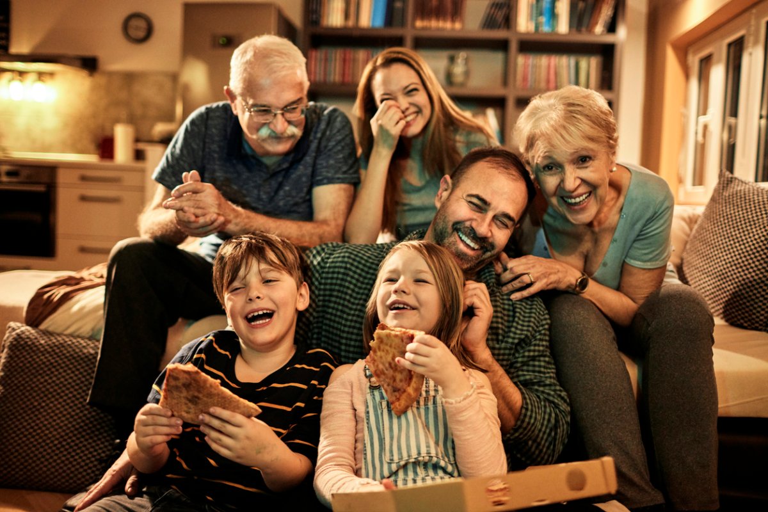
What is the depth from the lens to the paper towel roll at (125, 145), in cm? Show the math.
Edge pixels: (124, 123), (124, 163)
Real size parallel to the image plane ≈ 33.3 cm
Apparent size = 163 − 123 = 40 px
Focal length ≈ 660 px
Depth = focal length × real size / apparent size = 660 × 33.3 / 40 = 549.4 cm
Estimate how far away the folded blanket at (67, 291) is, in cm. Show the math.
Edge pixels: (24, 316), (106, 263)
Real size parallel to the image plane ≈ 31.7 cm
Apparent size = √((106 − 24)² + (316 − 263)²) = 98 px
Depth = focal length × real size / apparent size = 660 × 31.7 / 98 = 213.5 cm
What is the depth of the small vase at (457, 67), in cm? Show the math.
Edge pixels: (457, 52), (457, 87)
Real size parallel to the image plane ≈ 27.2 cm
Apparent size = 87 − 52 = 35 px
Depth = focal length × real size / apparent size = 660 × 27.2 / 35 = 512.9 cm
